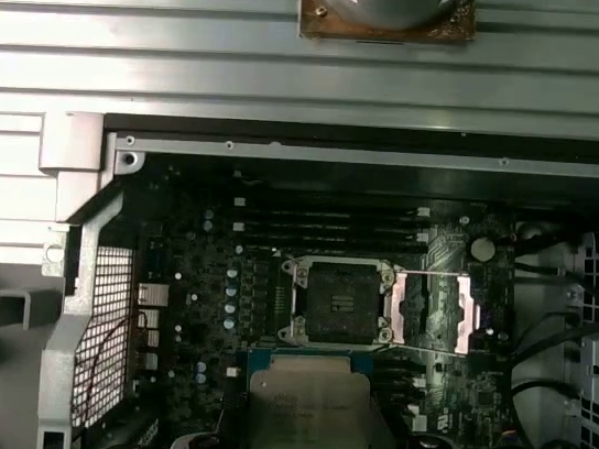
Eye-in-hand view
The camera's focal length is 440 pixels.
Q1. Tell me how far into the scene the spot at pixel column 263, row 188 sits, measured from the camera.
A1. about 35.7cm

Q2. Estimate the camera's range to the spot at pixel column 211, row 287.
A2. about 35.7cm

Q3. What's the depth to the spot at pixel column 418, row 392?
A3. about 35.2cm

